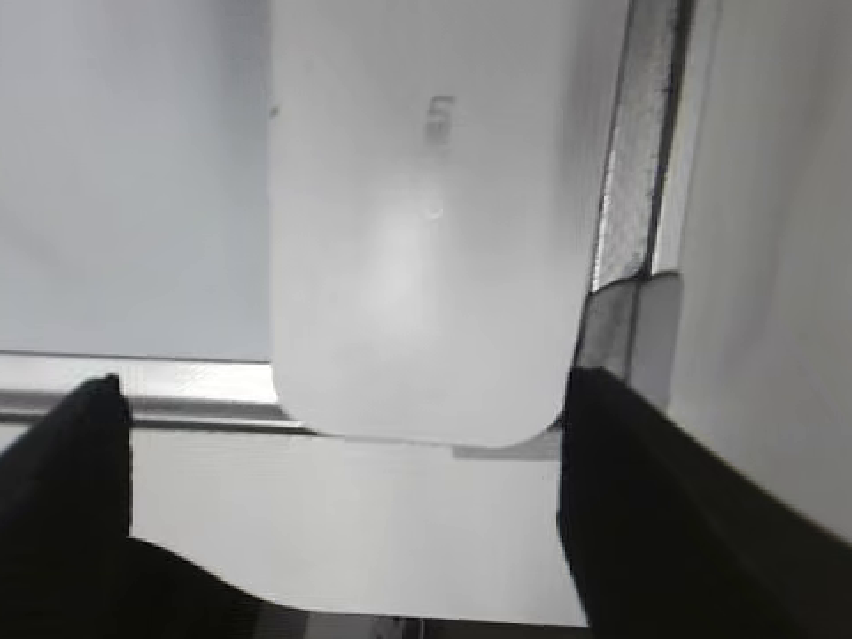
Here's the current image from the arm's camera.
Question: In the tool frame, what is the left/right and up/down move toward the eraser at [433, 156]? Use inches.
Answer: Right: 0.7 inches and up: 0.9 inches

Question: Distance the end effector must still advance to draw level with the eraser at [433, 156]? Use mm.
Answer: About 53 millimetres

